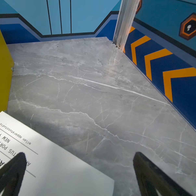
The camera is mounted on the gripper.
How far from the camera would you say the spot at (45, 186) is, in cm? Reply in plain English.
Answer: 11.1 centimeters.
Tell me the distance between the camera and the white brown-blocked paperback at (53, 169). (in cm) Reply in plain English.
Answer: The white brown-blocked paperback at (53, 169) sits about 12.1 centimeters away.
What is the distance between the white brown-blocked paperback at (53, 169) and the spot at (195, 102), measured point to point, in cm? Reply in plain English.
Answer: They're about 31.4 centimeters apart.
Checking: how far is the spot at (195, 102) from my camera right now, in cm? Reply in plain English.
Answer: It's about 28.2 centimeters away.
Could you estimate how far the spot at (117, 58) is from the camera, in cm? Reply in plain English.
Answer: The spot at (117, 58) sits about 35.1 centimeters away.
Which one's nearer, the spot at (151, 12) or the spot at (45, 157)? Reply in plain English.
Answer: The spot at (45, 157) is nearer the lens.
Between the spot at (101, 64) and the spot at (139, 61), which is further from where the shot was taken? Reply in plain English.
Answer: The spot at (139, 61), I'd say.
